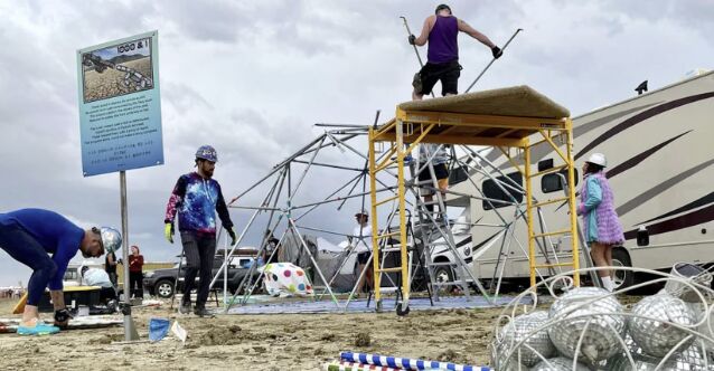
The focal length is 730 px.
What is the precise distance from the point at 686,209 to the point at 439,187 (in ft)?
10.6

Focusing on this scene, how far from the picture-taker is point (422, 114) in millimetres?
6512

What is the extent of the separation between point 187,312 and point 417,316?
2.70 m

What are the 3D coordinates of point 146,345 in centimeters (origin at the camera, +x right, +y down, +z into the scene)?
(-133, 101, 458)

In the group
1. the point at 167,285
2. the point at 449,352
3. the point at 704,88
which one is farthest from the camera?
the point at 167,285

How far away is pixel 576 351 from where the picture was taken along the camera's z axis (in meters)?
1.76

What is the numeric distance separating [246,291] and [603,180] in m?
4.55

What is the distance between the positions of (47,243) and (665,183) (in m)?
7.27

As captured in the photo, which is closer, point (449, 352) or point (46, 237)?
point (449, 352)

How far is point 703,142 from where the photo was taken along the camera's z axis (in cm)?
869

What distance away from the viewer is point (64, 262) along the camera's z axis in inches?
237

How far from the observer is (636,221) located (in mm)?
9750

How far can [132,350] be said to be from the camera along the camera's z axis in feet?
14.3

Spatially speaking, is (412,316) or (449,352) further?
(412,316)

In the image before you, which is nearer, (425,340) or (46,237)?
(425,340)

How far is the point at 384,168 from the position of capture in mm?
7227

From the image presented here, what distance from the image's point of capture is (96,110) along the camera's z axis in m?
5.36

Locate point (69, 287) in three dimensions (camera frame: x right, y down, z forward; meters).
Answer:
(-3.40, 1.21, 8.62)

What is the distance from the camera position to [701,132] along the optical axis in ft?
28.6

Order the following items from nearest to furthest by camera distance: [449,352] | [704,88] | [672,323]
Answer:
[672,323]
[449,352]
[704,88]

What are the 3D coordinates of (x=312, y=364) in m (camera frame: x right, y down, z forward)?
(-0.21, 0.85, 3.43)

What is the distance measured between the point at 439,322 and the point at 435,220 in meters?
2.59

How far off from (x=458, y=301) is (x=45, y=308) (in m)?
5.41
